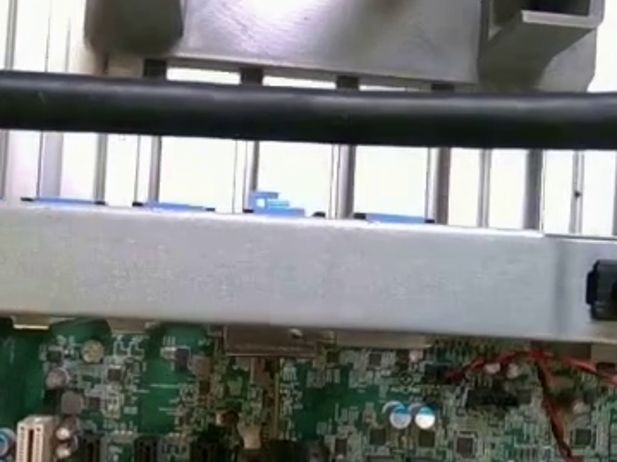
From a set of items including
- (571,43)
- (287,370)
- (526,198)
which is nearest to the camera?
(287,370)

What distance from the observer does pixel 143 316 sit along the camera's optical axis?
97mm

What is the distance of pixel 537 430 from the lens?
10.27 inches

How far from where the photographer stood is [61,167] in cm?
26.3

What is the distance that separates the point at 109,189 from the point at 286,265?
0.183 meters

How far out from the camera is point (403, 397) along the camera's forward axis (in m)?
0.255

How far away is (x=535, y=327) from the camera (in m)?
0.107

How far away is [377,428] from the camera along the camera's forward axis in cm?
25.3

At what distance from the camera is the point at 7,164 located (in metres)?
0.260

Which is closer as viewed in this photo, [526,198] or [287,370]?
[287,370]

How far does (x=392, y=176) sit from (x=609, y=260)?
17.8cm

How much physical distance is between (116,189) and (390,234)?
0.610ft

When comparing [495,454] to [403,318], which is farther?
[495,454]

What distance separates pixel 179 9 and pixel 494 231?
181mm

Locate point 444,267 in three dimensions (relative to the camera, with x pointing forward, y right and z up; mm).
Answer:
(105, 20, -6)

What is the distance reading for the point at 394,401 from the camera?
0.255m

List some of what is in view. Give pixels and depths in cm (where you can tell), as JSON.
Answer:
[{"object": "motherboard", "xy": [519, 418], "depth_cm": 26.1}, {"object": "black cable", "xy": [244, 107]}, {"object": "case wall", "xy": [208, 270], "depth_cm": 9.9}]

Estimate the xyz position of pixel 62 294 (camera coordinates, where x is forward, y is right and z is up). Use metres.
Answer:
(0.095, -0.036, -0.009)
